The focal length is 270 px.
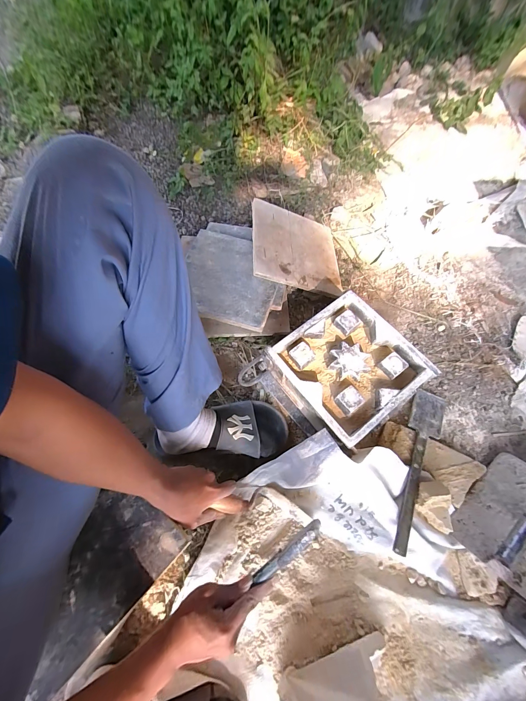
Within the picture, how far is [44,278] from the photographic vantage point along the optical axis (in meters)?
0.282

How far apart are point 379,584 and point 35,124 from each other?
1.580 m

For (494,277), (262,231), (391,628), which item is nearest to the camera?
(391,628)

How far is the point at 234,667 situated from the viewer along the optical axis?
0.442 meters

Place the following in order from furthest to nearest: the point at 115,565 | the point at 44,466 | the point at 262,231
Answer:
the point at 262,231, the point at 115,565, the point at 44,466

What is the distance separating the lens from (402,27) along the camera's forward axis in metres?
1.265

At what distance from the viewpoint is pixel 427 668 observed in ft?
1.478

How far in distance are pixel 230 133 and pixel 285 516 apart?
106.0 centimetres

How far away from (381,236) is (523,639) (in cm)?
88.6

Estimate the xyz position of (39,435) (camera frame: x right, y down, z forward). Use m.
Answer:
(-0.203, 0.077, 0.249)

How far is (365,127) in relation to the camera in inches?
38.57

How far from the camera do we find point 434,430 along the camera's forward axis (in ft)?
1.874

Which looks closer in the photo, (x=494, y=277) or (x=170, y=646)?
(x=170, y=646)

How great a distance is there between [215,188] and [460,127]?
0.953 meters

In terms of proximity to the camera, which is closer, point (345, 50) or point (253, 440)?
point (253, 440)

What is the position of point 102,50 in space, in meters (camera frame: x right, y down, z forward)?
(-0.530, -0.994, 0.907)

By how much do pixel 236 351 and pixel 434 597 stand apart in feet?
1.973

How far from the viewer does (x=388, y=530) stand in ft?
1.651

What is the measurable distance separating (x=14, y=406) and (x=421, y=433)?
643 millimetres

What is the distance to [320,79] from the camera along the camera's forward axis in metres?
0.955

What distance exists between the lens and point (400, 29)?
49.59 inches

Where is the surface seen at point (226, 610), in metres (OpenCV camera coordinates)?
(-0.049, 0.355, 0.374)
